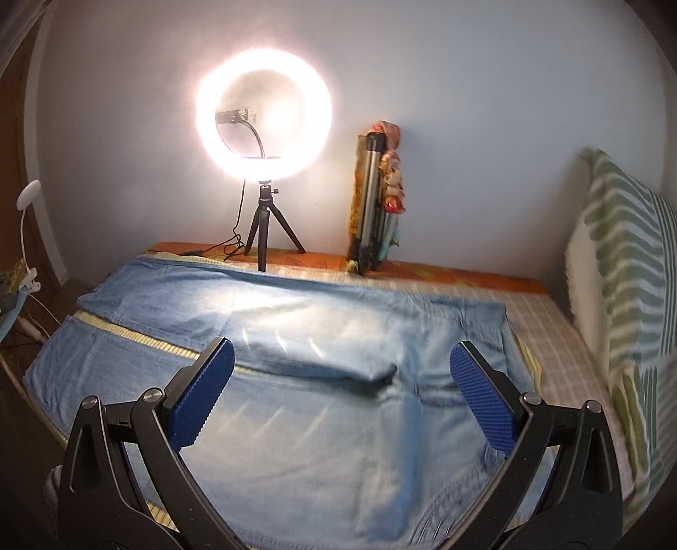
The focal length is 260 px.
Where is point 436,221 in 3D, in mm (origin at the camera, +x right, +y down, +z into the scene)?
(225, -112, 581)

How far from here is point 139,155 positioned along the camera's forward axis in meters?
0.552

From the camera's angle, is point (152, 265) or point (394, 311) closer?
point (394, 311)

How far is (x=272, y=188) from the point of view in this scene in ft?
1.929

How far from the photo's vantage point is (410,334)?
41.0cm

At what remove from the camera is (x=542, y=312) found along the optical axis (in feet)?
1.567

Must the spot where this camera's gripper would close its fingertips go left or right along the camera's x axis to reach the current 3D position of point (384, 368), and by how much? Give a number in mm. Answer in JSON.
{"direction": "right", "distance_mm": 56}

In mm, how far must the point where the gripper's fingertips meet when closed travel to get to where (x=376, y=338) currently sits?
298

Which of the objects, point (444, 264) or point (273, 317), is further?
point (444, 264)

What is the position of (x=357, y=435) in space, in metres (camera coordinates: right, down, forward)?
(0.019, 0.205, 0.273)

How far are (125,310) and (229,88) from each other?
1.689 feet

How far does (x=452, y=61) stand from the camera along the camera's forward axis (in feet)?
1.220

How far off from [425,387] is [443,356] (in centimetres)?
6.9

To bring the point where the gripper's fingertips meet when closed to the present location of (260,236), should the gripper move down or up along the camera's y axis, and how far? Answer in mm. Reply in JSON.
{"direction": "up", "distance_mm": 105}

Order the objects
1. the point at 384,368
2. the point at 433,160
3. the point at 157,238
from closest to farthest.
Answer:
the point at 384,368
the point at 433,160
the point at 157,238

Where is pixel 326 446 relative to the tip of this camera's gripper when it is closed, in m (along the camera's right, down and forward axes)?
(-0.020, 0.176, 0.130)

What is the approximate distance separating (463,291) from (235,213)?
60.1cm

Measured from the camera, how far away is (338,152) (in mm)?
527

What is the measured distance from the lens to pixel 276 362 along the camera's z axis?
0.358 metres

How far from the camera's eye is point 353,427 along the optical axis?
0.925 feet

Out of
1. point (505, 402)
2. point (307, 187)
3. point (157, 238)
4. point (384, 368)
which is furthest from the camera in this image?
point (157, 238)

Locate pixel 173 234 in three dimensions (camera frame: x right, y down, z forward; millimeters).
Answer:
(-539, -109, 706)

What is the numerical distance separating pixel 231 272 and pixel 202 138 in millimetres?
299

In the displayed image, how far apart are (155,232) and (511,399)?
37.50 inches

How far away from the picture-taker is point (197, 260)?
0.591 meters

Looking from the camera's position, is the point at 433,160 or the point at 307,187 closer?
the point at 433,160

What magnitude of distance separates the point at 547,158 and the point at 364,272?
545mm
